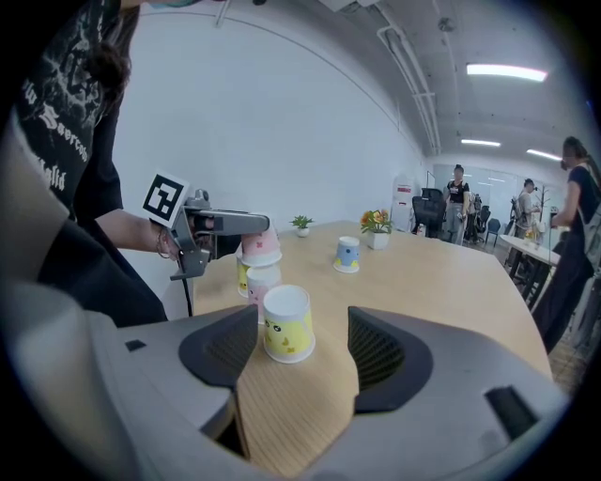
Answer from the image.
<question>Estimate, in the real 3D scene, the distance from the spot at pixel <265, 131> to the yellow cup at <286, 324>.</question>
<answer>Straight-line distance, the spot at pixel <265, 131> to the yellow cup at <286, 324>: 33.2 inches.</answer>
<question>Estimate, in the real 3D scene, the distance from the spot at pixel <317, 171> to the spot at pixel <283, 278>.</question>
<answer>Straight-line distance, the spot at pixel <317, 171> to the spot at pixel <283, 278>: 31.7 inches.</answer>
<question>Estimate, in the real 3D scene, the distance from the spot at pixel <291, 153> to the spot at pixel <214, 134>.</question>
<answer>Straight-line distance, the spot at pixel <291, 153> to the spot at pixel <214, 134>: 16.9 inches.</answer>
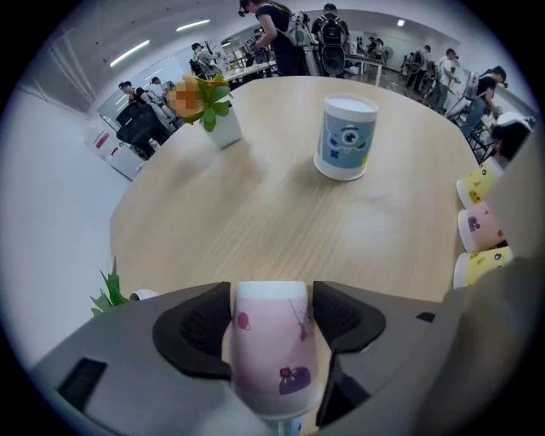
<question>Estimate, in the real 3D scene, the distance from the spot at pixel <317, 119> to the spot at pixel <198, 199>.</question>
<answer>Straight-line distance, the spot at pixel <317, 119> to the spot at pixel <198, 199>: 11.0 inches.</answer>
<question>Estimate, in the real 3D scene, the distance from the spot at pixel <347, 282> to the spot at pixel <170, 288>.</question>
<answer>Straight-line distance, the spot at pixel <347, 282> to the spot at pixel <170, 288>: 8.8 inches.</answer>
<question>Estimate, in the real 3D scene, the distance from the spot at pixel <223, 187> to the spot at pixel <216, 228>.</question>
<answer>Straight-line distance, the spot at pixel <223, 187> to the spot at pixel <216, 228>: 2.6 inches.</answer>
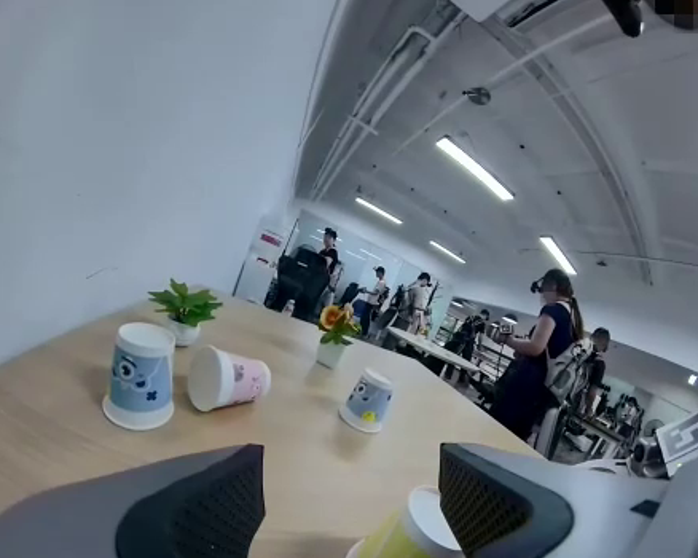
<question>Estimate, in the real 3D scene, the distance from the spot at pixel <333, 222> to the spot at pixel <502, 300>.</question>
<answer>Straight-line distance, the spot at pixel <333, 222> to the spot at pixel <502, 300>: 158.8 inches.</answer>
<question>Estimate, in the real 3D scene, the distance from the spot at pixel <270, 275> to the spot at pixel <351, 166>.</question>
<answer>Straight-line distance, the spot at pixel <270, 275> to the spot at pixel <351, 166>: 151.8 inches.</answer>
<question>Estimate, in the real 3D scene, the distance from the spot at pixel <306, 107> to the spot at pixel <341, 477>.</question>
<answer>Straight-line distance, the spot at pixel <306, 107> to the spot at pixel <341, 477>: 92.6 inches.</answer>
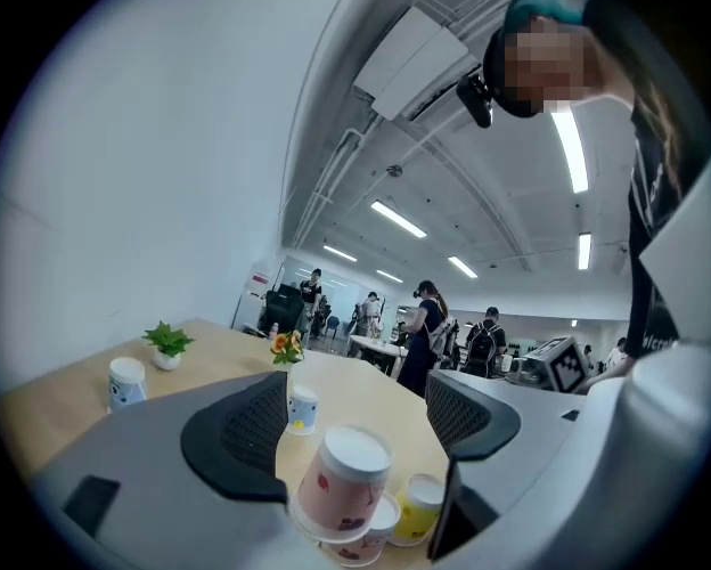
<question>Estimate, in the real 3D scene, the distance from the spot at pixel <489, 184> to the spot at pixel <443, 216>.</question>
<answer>Straight-line distance, the spot at pixel <489, 184> to the spot at pixel <443, 216>: 54.6 inches.</answer>
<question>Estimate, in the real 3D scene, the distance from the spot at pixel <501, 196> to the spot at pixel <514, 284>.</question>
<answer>Straight-line distance, the spot at pixel <501, 196> to the spot at pixel <514, 284>: 126.2 inches.</answer>
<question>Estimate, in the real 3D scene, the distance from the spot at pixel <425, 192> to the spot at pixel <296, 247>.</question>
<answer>Straight-line distance, the spot at pixel <425, 192> to the spot at pixel <296, 247>: 153.1 inches.</answer>
